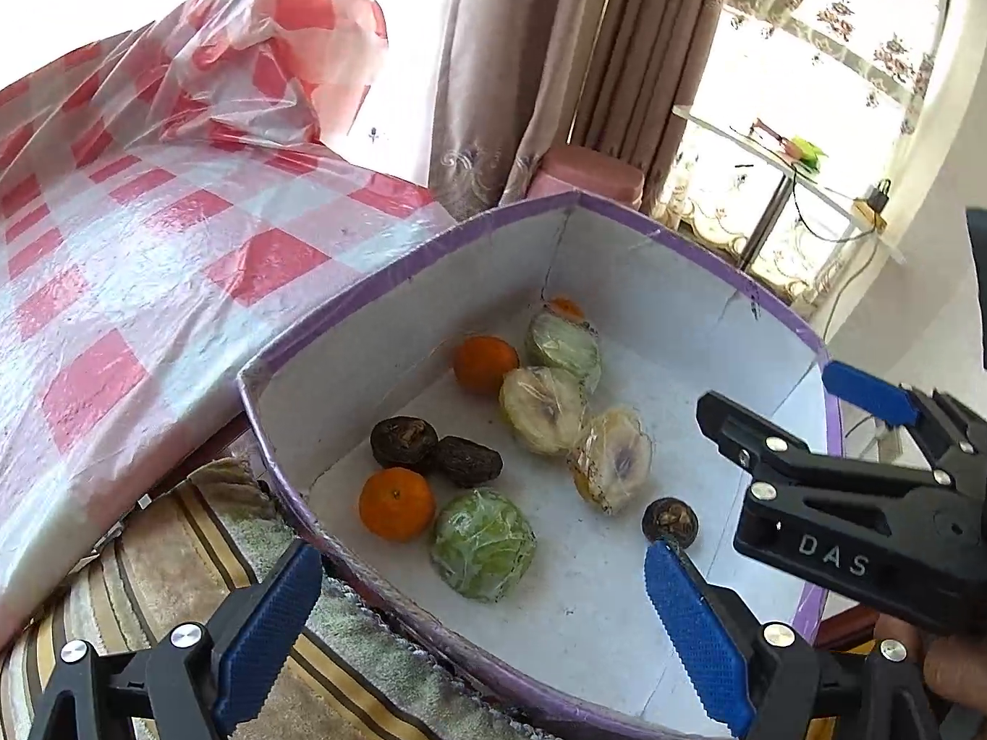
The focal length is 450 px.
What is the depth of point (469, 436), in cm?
29.9
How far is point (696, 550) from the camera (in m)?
0.27
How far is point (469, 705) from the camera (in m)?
0.12
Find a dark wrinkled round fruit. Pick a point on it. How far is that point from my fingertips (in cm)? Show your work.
Where the fingertips would meet: at (483, 541), depth ≈ 13.1 cm
Dark wrinkled round fruit: at (467, 462), depth ≈ 25.0 cm
Ahead = object depth - fingertip depth = 25.0 - 13.1 = 11.9 cm
Right of the fingertips ≈ -0.9 cm
Down from the fingertips ≈ -1.4 cm
Distance = sqrt(ahead^2 + right^2 + down^2) = sqrt(11.9^2 + (-0.9)^2 + (-1.4)^2) = 12.0 cm
